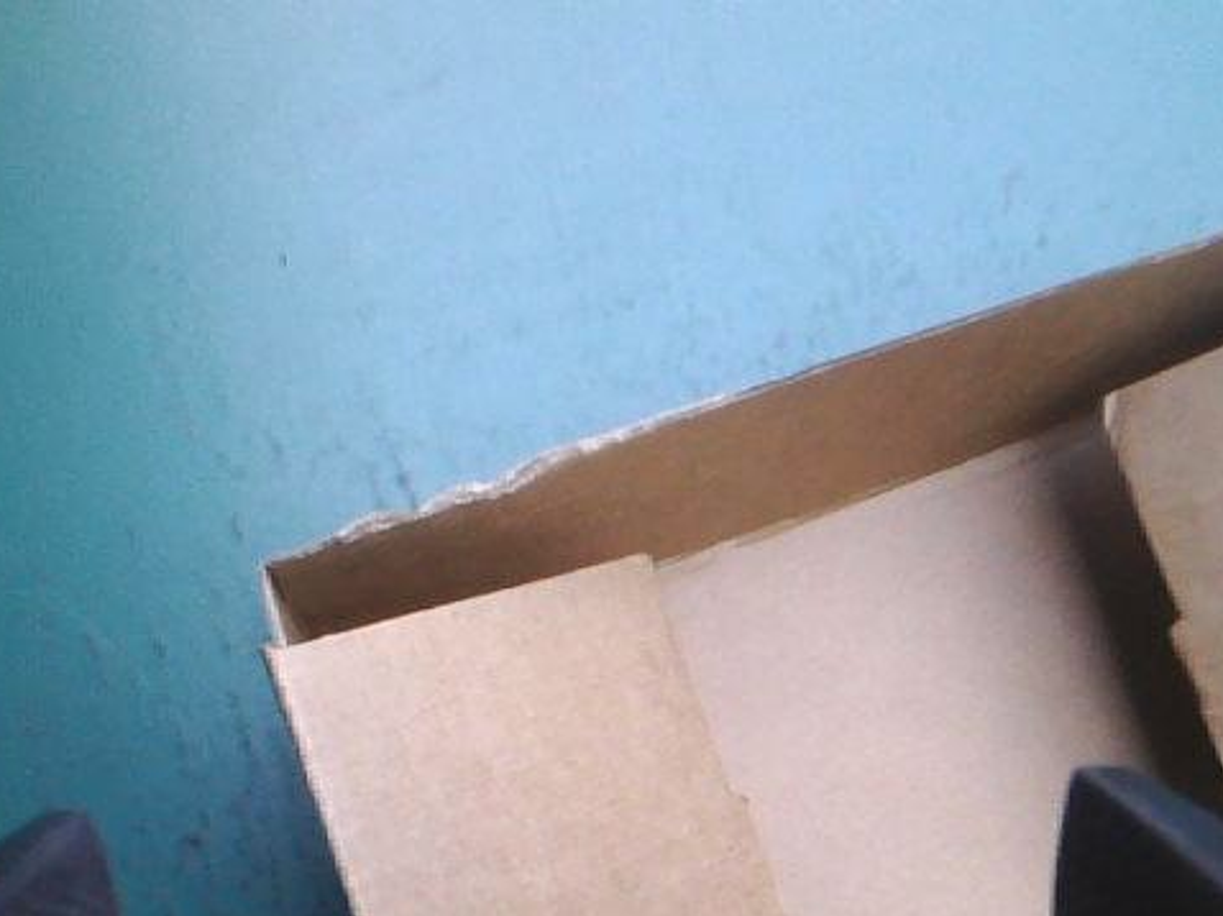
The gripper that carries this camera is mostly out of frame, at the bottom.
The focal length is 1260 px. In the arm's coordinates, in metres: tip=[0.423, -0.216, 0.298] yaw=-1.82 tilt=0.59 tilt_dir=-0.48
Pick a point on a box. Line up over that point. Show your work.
Box: at (528, 843)
Spot straight below the gripper: (486, 854)
Error right in the picture ≈ 0.009 m
Error up in the picture ≈ 0.002 m
Picture right, in the arm's axes = (cos(yaw), sin(yaw)) = (cos(-1.82), sin(-1.82)) = (-0.247, -0.969)
Picture up, in the arm's axes = (-sin(yaw), cos(yaw)) = (0.969, -0.247)
Move = error right × picture right + error up × picture up = 0.009 × (-0.247, -0.969) + 0.002 × (0.969, -0.247) = (0.000, -0.009) m
New position = tip + move = (0.423, -0.216) + (0.000, -0.009) = (0.423, -0.225) m
Distance to move = √(0.000² + (-0.009)²) = 0.009 m
Already lined up (within 0.02 m)? 0.009 < 0.02, so yes
